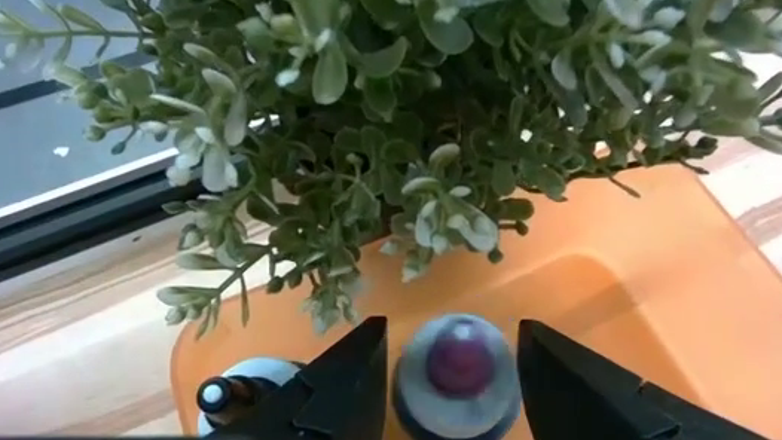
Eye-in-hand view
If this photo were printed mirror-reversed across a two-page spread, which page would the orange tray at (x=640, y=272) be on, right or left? left
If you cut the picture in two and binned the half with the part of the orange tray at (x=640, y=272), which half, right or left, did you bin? right
